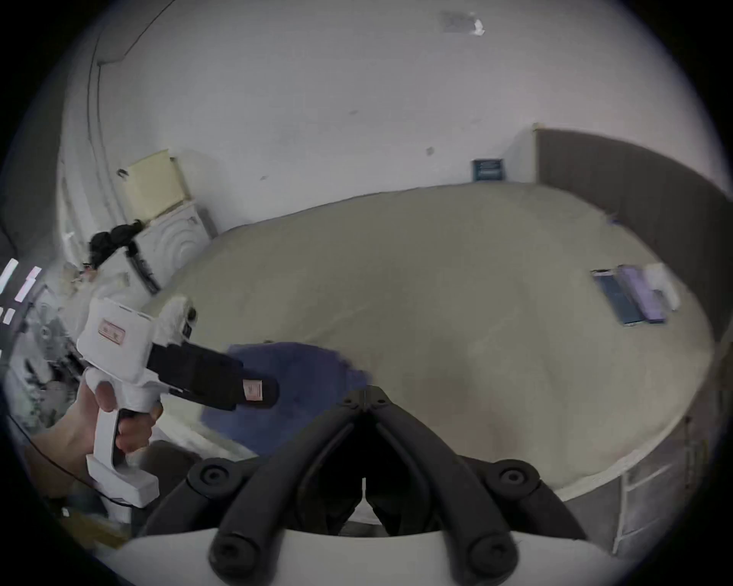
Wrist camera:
- what is distance of the spot at pixel (445, 435) to the camera
- The distance from the camera to the spot at pixel (445, 435) comes out to 19.3cm.
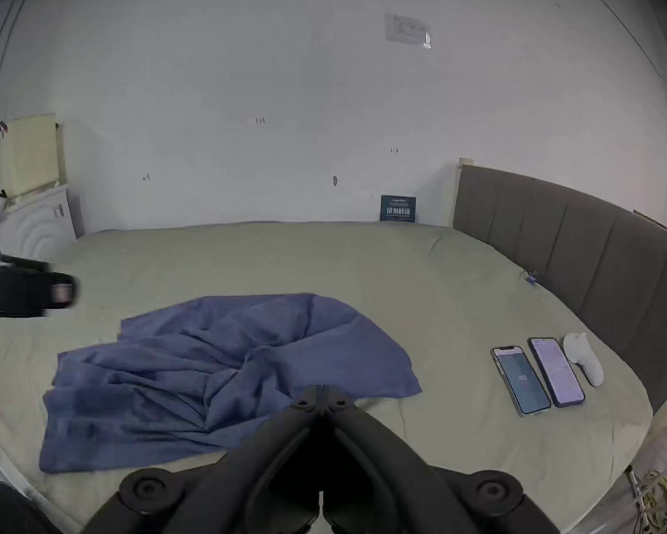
- what is distance of the spot at pixel (451, 165) to the camera
- The distance from the camera to the spot at pixel (451, 165) comes out to 106.6cm.
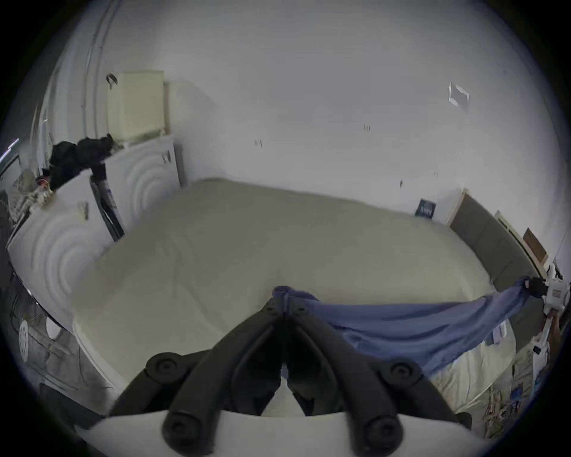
- what is distance of the spot at pixel (253, 262) to the camera
- The distance from the camera to the spot at pixel (253, 262) comes out to 52.9cm.
